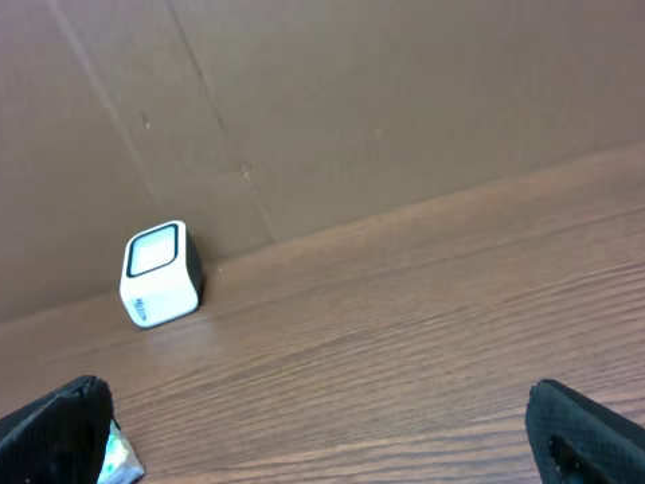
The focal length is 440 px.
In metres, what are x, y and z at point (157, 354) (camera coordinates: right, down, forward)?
(-0.189, 0.129, 0.498)

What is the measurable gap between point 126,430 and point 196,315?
0.17 metres

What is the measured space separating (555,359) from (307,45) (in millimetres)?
442

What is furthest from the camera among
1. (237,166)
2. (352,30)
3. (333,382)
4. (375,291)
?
(237,166)

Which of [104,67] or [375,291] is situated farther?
[104,67]

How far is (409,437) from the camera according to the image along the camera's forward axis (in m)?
0.30

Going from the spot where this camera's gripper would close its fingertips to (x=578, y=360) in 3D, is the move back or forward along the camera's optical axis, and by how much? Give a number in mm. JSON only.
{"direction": "forward", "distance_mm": 211}

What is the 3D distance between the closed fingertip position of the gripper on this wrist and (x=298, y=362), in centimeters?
31.9

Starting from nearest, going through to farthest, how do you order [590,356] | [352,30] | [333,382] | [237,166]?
[590,356] < [333,382] < [352,30] < [237,166]

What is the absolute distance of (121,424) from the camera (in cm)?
41.0

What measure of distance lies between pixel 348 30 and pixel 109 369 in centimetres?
49.3

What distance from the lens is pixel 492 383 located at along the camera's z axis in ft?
1.03

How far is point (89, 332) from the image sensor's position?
61.0cm

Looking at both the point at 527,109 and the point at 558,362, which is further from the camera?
the point at 527,109

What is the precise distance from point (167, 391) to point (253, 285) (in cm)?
17.7

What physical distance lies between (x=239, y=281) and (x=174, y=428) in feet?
0.79

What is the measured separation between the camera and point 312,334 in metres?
0.43

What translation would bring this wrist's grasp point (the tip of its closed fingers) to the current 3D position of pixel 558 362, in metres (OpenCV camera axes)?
(0.169, 0.052, 0.215)

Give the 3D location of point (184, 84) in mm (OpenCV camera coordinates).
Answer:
(-181, -208, 570)

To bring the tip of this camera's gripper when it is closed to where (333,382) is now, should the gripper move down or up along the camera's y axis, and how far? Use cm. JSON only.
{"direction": "down", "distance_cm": 8.3}

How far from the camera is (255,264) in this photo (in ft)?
2.05

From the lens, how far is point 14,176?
25.52 inches

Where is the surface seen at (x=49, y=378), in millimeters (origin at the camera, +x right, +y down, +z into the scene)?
(-337, 168, 533)

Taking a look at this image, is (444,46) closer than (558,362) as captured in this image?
No

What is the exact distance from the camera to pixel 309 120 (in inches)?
22.92

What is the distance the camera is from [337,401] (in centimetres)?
34.7

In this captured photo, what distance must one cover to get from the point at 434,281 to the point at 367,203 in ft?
0.70
